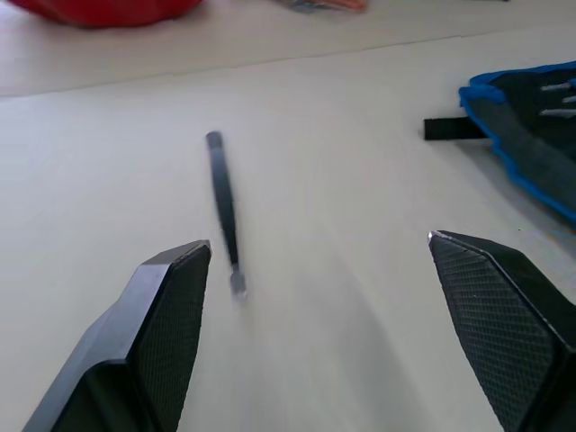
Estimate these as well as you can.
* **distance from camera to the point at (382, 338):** 12.7 centimeters.
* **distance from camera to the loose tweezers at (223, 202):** 16.8 centimeters.
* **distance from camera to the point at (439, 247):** 9.6 centimeters.
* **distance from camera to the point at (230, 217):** 16.3 centimeters.
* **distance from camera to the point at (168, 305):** 7.0 centimeters.
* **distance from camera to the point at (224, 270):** 14.3 centimeters.
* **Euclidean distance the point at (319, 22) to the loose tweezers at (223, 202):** 25.2 centimeters.
